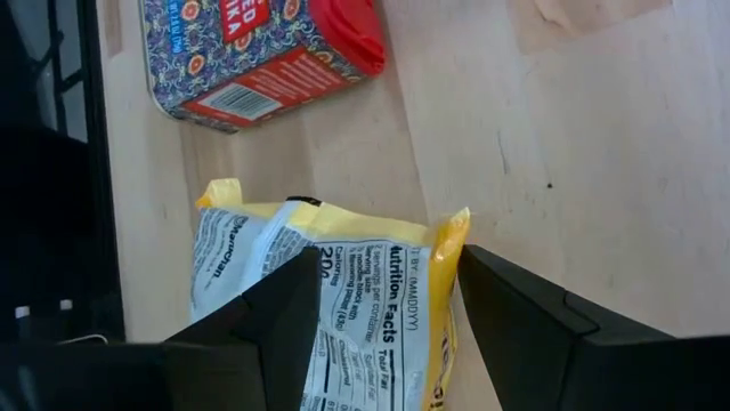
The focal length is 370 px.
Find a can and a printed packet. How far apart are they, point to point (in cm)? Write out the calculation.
Can: pixel (246, 57), depth: about 12.3 cm
Printed packet: pixel (381, 361), depth: about 10.0 cm
Offset in the image plane: about 10.1 cm
Depth offset = 12.3 - 10.0 = 2.3 cm
Straight-line distance = sqrt(offset in the image plane^2 + depth offset^2) = sqrt(10.1^2 + 2.3^2) = 10.4 cm
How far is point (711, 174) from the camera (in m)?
0.104
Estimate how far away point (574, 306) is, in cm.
7.1
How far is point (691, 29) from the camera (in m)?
0.108
